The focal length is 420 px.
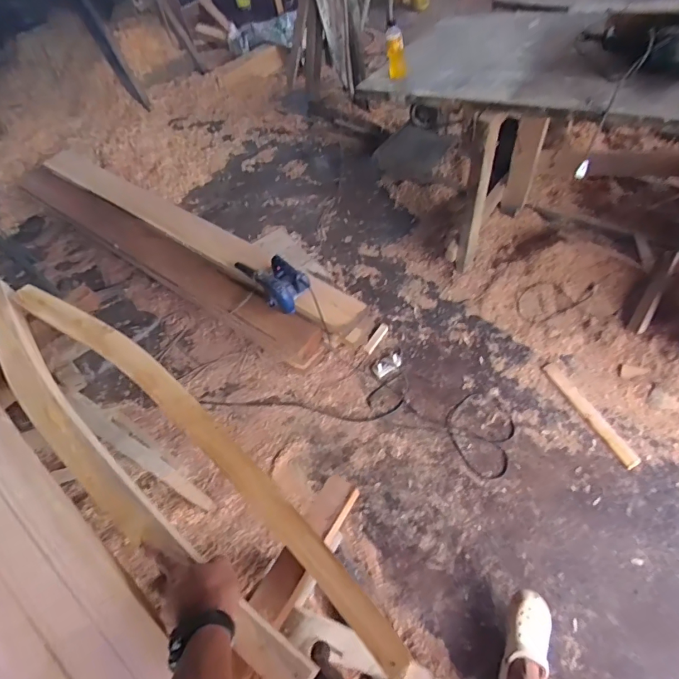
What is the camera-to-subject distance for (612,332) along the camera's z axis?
5.729 ft

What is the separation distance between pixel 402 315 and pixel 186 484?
1.193 m

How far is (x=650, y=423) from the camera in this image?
1559mm

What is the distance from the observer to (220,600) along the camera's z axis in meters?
0.540

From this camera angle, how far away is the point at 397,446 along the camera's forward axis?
5.382ft

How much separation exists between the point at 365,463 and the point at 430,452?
0.843 ft

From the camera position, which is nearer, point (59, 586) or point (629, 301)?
point (59, 586)

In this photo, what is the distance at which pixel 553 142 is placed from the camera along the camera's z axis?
2.291 metres

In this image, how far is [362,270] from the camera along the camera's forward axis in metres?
2.264

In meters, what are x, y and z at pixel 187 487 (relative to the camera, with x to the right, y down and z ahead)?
(-0.515, 0.510, 1.495)

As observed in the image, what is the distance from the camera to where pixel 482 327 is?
1.956 metres

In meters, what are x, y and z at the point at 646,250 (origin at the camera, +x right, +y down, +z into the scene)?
(1.411, -0.407, 1.783)

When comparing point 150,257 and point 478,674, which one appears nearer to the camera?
point 478,674

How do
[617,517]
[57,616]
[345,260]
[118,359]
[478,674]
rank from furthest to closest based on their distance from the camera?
[345,260], [617,517], [478,674], [118,359], [57,616]

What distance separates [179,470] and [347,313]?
844 mm

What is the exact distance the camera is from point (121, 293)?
2.510m

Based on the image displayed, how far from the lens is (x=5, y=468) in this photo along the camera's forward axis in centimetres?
72.5

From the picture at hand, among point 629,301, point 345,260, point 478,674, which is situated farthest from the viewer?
point 345,260

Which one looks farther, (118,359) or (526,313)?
(526,313)

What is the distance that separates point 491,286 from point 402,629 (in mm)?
1538

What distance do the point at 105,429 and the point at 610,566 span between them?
1.619 m

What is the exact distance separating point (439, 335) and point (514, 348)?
34.6cm

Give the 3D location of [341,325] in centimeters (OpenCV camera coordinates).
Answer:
(1.6, -5.8, 169.9)
